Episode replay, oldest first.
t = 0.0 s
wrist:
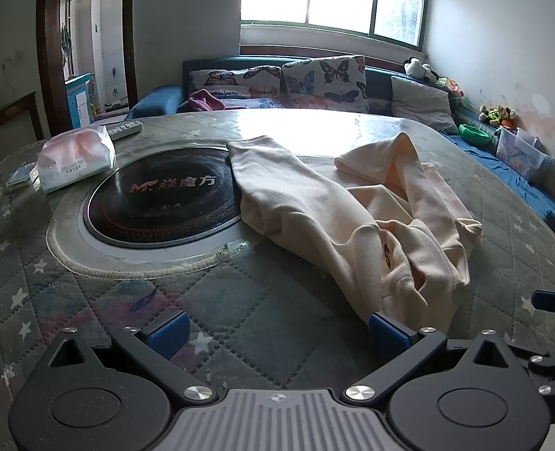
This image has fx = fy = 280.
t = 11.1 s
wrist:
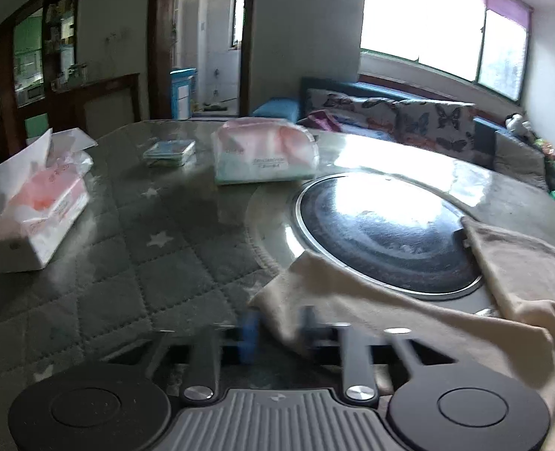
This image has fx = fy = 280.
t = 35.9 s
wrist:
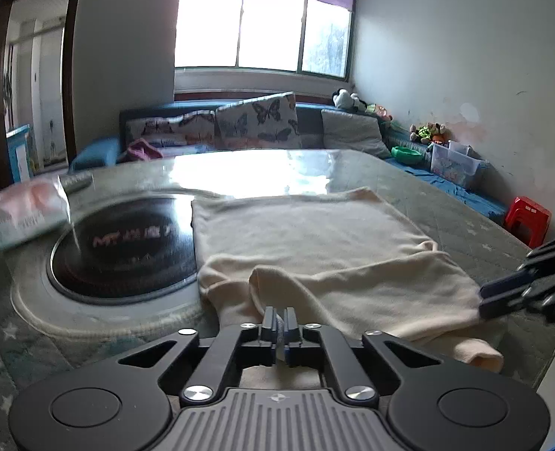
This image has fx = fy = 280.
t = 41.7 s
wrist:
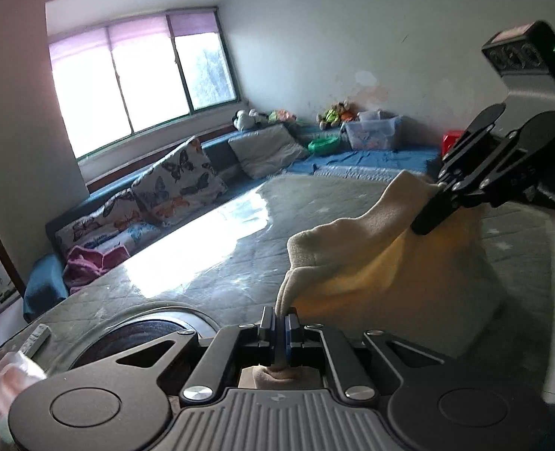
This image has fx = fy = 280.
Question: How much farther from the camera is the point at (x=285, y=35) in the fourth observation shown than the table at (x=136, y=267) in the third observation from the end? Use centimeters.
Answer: 214.2 centimetres

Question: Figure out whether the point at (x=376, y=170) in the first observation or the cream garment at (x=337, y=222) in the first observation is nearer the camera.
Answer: the cream garment at (x=337, y=222) in the first observation

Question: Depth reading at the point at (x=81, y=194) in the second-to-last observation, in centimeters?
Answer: 41.5 centimetres

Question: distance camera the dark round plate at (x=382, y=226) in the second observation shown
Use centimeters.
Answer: 28.8 centimetres

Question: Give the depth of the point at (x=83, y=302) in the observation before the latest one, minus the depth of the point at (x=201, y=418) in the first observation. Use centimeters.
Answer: 15.6 centimetres

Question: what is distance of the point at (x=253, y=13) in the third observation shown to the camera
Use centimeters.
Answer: 231.8 centimetres

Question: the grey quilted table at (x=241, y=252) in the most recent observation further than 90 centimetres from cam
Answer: no

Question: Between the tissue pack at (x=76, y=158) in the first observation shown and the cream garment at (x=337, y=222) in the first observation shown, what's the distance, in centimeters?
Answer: 36.3 centimetres

